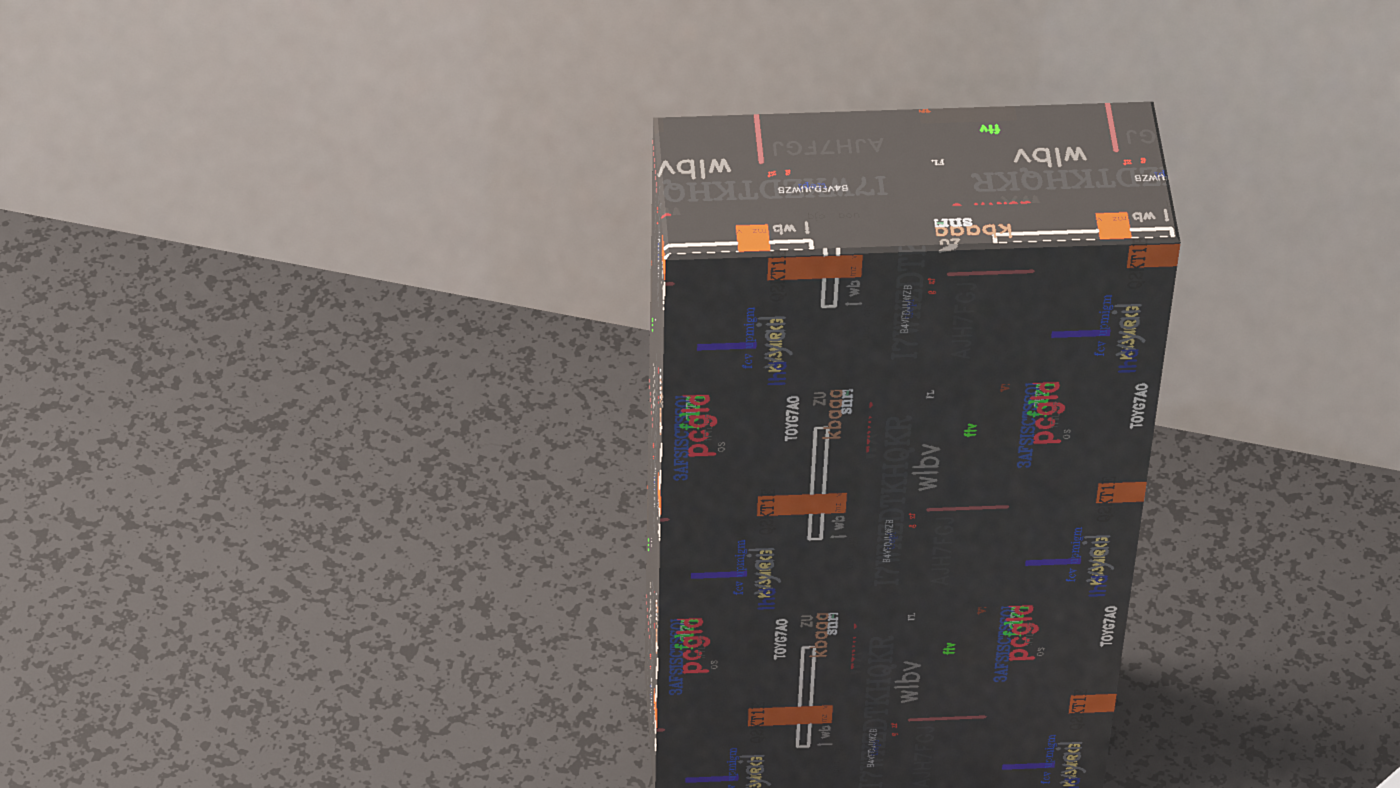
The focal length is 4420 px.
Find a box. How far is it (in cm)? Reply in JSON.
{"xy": [899, 440], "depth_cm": 83.8}
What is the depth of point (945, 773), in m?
0.917
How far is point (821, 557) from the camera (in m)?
0.862
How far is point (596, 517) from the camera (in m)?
0.974
